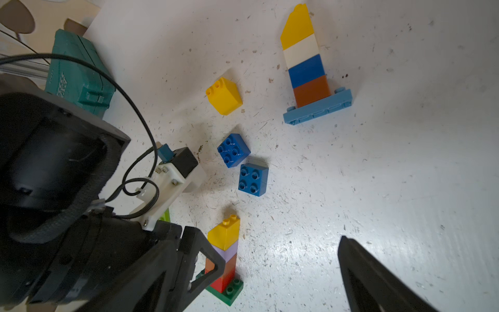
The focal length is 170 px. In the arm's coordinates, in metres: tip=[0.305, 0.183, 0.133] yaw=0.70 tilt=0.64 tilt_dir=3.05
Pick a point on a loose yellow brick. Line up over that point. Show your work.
Loose yellow brick: at (224, 95)
Spot straight below the gripper: (304, 196)
Offset right in the picture ~ -0.097 m
Offset up in the picture ~ 0.116 m
Picture right, in the arm's axes = (cos(yaw), sin(yaw)) = (cos(0.70), sin(0.70)) = (0.765, 0.644)
Picture up, in the arm's axes = (-sin(yaw), cos(yaw)) = (-0.644, 0.765)
Move = offset right * picture right + offset up * picture up = -0.097 * (0.765, 0.644) + 0.116 * (-0.644, 0.765) = (-0.149, 0.026) m
New position = tip + move = (0.305, 0.183) + (-0.149, 0.026) = (0.156, 0.209) m
Distance to move = sqrt((-0.149)**2 + 0.026**2) = 0.151 m
Lined up to begin with (within 0.02 m)? 0.151 >= 0.02, so no
